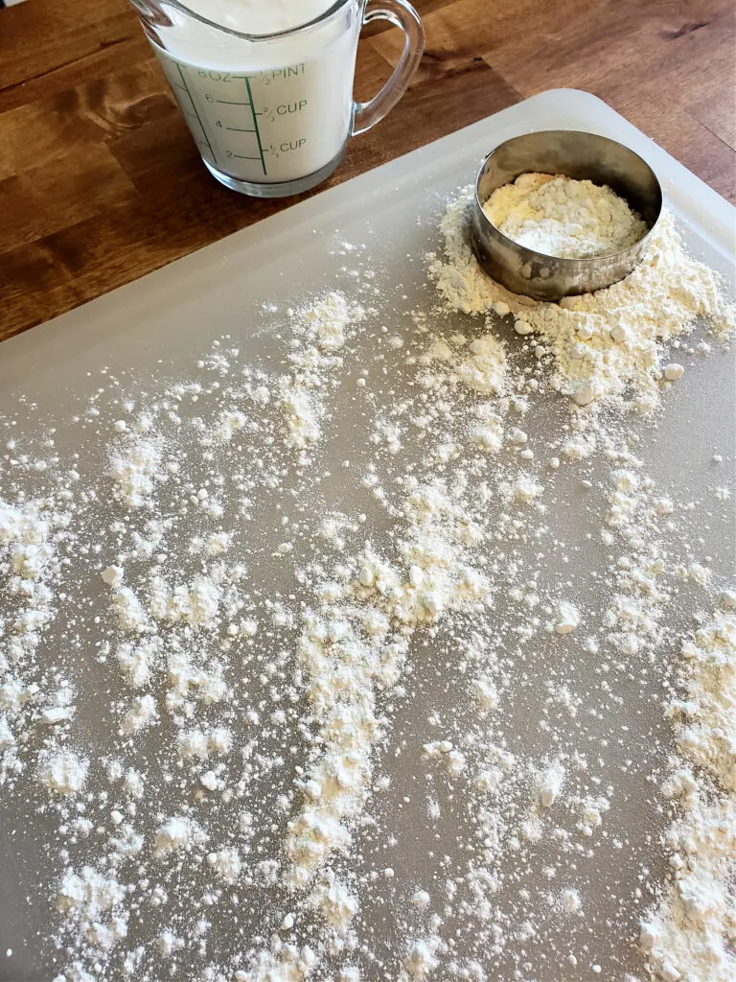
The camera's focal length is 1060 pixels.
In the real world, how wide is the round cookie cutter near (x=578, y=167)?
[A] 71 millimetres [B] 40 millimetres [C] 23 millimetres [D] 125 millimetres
A
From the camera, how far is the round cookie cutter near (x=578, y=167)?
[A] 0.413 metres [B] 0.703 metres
A
